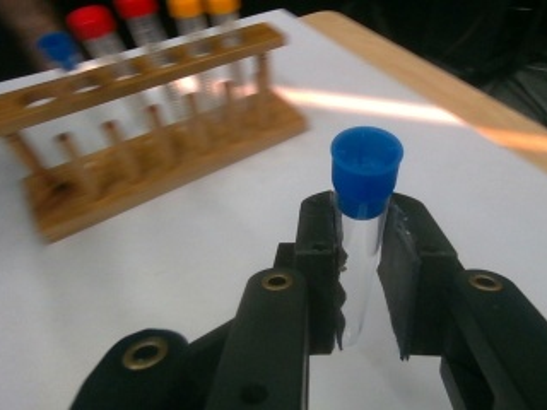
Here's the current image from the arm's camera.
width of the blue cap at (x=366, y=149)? roughly 0.012 m
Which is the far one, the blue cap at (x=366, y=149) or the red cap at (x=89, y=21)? the red cap
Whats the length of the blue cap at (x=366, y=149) roughly 0.019 m
